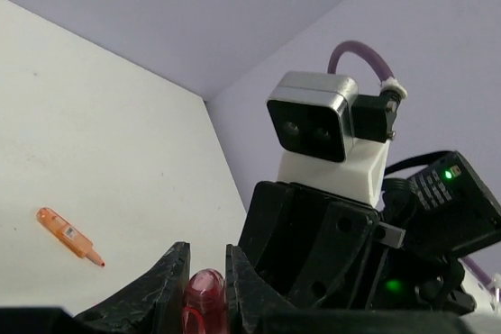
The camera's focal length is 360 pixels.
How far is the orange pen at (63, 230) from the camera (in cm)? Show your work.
Actual size ≈ 11.4 cm
Edges: (39, 210), (104, 265)
Size in pixels = sqrt((104 - 39)^2 + (265 - 210)^2) = 85 px
Distance = focal length * actual size / size in pixels = 360 * 11.4 / 85 = 48.3 cm
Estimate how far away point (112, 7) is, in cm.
68.1
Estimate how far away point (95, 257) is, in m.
0.49
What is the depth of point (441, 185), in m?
0.21
